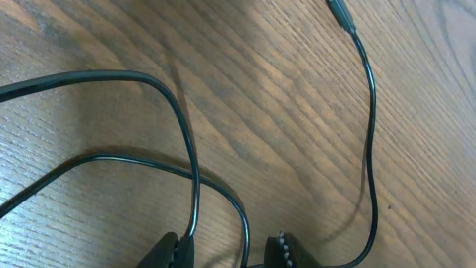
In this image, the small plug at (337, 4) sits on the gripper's right.
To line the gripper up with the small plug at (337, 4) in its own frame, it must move 0.055 m up.
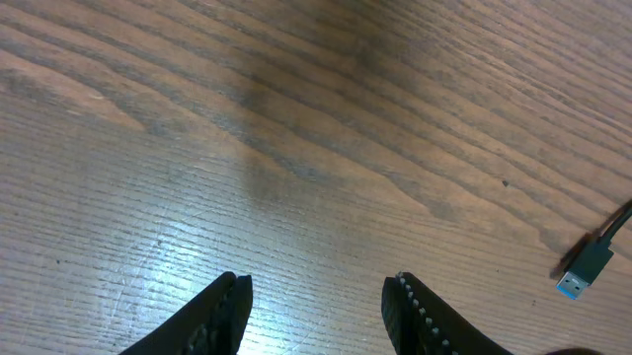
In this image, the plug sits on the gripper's right.
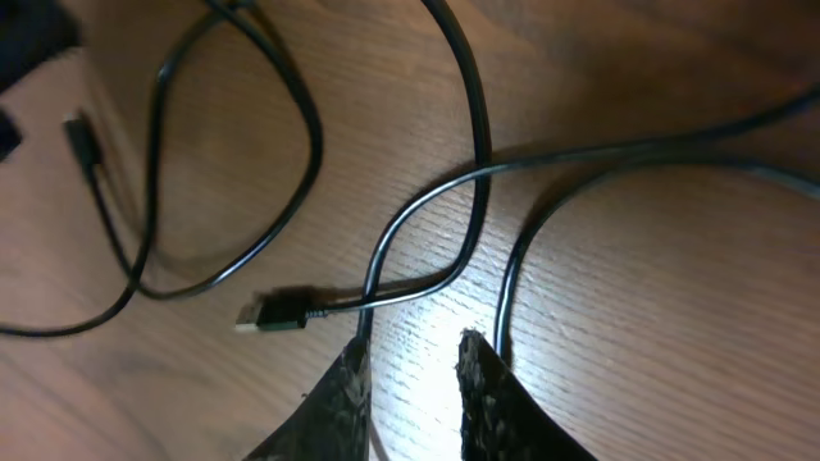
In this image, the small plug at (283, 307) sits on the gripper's left.
